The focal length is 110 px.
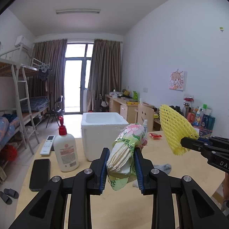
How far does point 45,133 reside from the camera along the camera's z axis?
210.8 cm

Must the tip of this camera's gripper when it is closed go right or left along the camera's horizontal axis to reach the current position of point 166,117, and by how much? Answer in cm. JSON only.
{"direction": "right", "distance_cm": 9.5}

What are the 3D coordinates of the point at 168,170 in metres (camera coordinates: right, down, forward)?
(0.214, 0.219, 0.348)

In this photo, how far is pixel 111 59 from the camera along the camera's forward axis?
3.500 meters

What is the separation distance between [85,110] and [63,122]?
11.891 ft

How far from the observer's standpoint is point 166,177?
0.063 metres

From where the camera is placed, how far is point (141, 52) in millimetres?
2348

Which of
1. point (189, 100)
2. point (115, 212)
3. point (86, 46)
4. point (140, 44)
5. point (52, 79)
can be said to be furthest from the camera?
point (86, 46)

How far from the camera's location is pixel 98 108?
3.426m

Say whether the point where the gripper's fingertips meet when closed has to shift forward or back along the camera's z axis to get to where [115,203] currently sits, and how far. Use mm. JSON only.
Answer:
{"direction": "forward", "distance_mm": 99}

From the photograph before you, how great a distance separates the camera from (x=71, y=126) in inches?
106.13

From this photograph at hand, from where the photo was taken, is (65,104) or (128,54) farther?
(65,104)

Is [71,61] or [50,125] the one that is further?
[71,61]

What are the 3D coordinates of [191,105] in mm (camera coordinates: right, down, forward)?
(955, -138, 1119)

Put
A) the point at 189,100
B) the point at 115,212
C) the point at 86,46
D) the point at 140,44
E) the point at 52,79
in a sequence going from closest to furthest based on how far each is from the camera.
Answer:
the point at 115,212 → the point at 189,100 → the point at 140,44 → the point at 52,79 → the point at 86,46

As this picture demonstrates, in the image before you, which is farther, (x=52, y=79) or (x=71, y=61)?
(x=71, y=61)

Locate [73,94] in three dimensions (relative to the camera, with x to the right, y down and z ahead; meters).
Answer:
(-1.474, -0.742, 3.620)

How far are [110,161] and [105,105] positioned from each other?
123.15 inches

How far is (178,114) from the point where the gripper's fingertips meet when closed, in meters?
0.141

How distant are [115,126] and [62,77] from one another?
360.1 cm

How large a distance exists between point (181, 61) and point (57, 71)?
3.468 metres

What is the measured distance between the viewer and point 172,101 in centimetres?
153.3

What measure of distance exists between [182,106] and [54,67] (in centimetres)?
371.4

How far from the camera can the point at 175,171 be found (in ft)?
1.136

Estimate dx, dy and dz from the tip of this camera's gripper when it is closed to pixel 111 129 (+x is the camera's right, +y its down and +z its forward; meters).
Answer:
(-0.018, 0.010, 0.261)

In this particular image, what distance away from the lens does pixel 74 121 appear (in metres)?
3.032

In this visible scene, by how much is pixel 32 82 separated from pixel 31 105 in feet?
3.796
